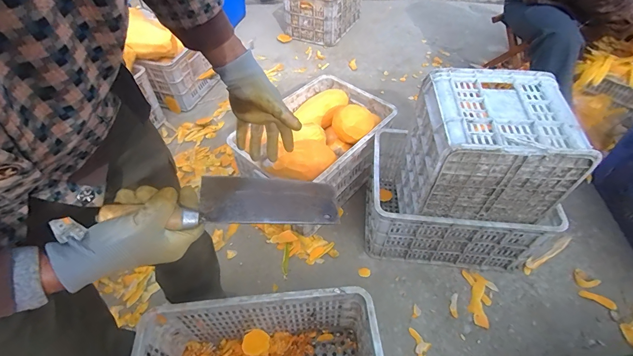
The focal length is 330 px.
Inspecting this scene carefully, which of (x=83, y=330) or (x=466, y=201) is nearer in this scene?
(x=83, y=330)

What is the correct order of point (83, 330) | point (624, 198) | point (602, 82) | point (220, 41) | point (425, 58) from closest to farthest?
point (220, 41) → point (83, 330) → point (624, 198) → point (602, 82) → point (425, 58)

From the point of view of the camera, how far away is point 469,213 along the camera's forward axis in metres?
0.870

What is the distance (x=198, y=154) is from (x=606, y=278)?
1466 mm

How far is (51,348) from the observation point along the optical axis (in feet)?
1.455

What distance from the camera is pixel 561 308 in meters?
0.957

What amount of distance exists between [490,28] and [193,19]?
1950 mm

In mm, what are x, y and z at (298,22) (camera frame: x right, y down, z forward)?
(-105, -901, 1906)

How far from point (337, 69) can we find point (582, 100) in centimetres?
110.8

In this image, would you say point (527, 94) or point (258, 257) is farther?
point (258, 257)

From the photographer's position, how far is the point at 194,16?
1.350 ft

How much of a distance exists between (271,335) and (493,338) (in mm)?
605

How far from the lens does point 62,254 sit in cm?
29.8

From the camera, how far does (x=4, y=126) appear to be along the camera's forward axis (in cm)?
17.5

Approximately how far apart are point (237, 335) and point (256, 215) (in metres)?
0.607

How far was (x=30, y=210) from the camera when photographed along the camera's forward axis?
35.5 cm

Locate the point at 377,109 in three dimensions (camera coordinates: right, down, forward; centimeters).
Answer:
(22.0, -25.0, 119.7)

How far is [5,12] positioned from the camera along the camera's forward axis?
0.156 metres

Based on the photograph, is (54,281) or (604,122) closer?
(54,281)

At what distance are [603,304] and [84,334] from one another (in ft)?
4.198

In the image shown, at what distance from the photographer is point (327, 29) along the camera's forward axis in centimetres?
184.8

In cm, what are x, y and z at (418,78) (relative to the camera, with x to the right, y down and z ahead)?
(52.2, -51.0, 169.3)

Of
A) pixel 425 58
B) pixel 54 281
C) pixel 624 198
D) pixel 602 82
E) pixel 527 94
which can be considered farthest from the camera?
pixel 425 58
